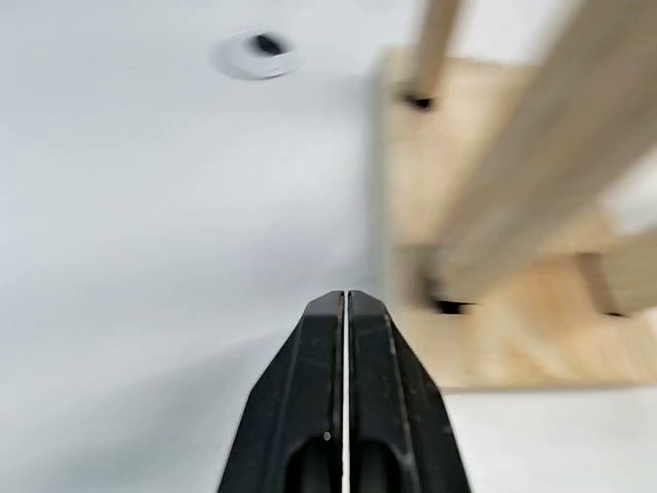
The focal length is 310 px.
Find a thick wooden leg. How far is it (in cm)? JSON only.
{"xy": [432, 28], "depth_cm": 15.8}
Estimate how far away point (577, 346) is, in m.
0.14
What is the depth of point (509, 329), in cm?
13.9
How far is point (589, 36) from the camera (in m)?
0.07
